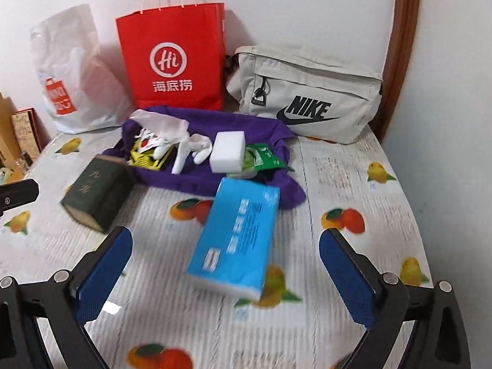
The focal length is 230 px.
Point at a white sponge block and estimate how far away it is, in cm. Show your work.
Pixel: (227, 149)
Opposite edges: (212, 151), (244, 152)
Apparent size = √((244 - 212)² + (152 - 151)²) = 32 px
Actual size ≈ 5.5 cm
Depth = focal length · actual size / apparent size = 230 · 5.5 / 32 = 39.5 cm
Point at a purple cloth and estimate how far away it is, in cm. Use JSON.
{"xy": [250, 127], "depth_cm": 50.1}
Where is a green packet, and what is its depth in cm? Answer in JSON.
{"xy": [261, 158], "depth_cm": 39.7}
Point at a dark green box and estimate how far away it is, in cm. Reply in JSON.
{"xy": [99, 193], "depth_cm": 31.1}
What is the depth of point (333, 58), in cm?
44.0
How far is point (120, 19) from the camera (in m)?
0.39
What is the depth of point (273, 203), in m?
0.30
